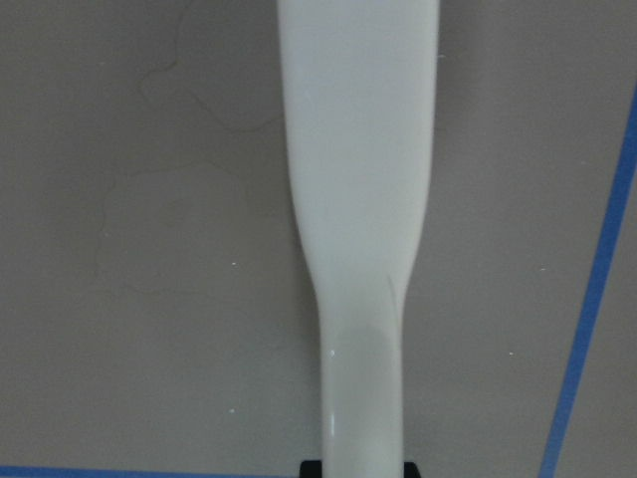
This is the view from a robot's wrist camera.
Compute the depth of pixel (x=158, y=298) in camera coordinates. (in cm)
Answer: 27.0 centimetres.
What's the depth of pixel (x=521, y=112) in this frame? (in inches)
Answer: 9.1 inches.
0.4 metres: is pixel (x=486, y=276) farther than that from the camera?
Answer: Nope.
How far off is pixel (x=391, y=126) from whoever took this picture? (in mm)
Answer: 164 millimetres.
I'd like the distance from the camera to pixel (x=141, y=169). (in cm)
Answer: 24.3 centimetres.
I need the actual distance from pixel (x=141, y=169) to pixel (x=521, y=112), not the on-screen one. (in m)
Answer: 0.197 metres.
